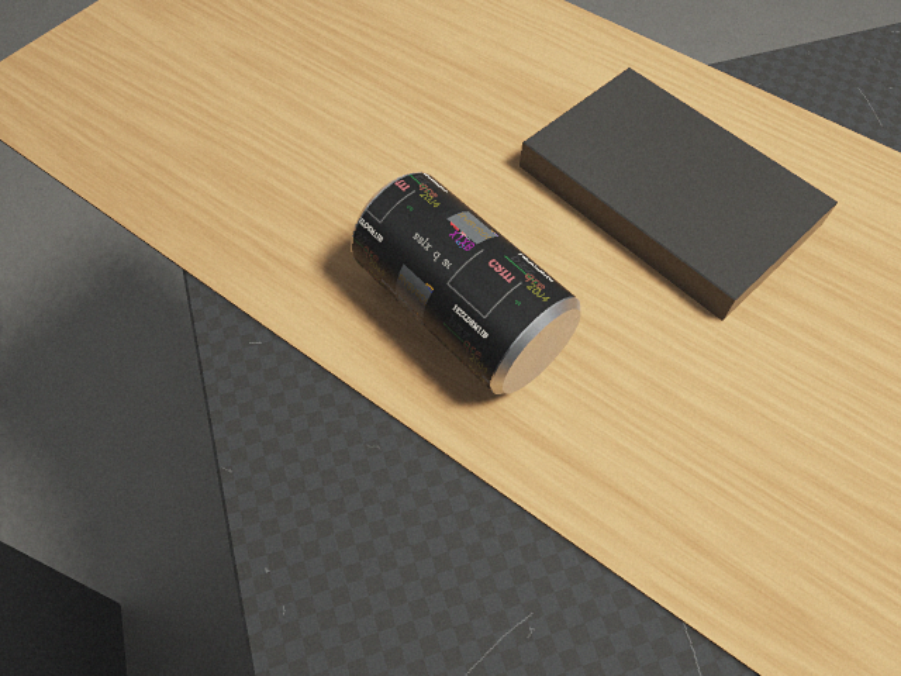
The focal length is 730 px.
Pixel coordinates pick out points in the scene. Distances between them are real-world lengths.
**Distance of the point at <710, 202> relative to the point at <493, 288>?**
17 cm.

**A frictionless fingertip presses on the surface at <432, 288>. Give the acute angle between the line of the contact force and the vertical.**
50°.

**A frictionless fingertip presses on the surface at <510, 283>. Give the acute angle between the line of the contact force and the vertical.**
0°.

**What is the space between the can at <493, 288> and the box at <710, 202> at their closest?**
8 cm.

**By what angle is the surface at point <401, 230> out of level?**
29°.

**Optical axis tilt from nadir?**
31°.

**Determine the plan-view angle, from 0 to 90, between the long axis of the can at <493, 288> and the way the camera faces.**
44°.

